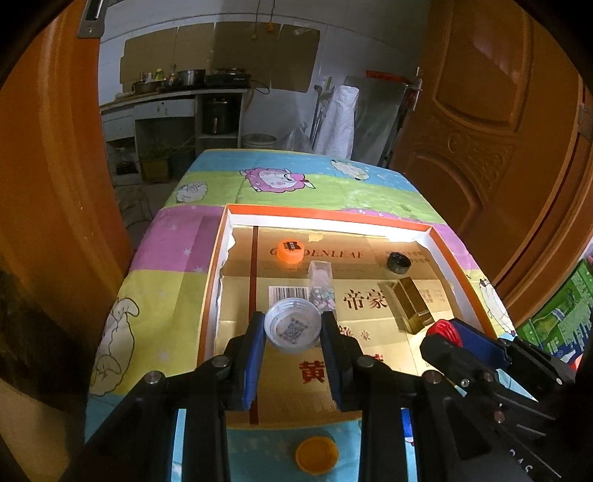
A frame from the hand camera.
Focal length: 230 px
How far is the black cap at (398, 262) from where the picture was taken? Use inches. around 10in
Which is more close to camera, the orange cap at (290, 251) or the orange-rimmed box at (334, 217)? the orange cap
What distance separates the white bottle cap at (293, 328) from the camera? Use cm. around 12cm
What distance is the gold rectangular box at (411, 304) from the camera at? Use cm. around 21cm
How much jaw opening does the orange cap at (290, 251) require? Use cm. around 3cm
